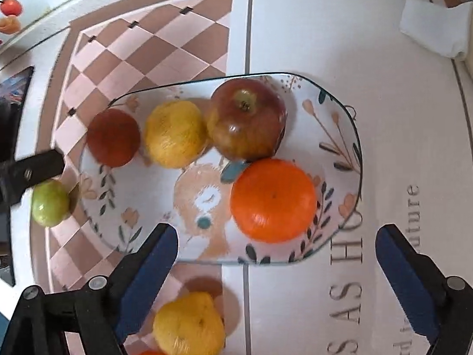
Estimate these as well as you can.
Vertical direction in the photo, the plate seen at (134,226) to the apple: up.
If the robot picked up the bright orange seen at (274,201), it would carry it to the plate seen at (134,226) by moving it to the left in the frame.
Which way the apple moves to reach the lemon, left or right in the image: left.
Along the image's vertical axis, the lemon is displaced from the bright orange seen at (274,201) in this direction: up.
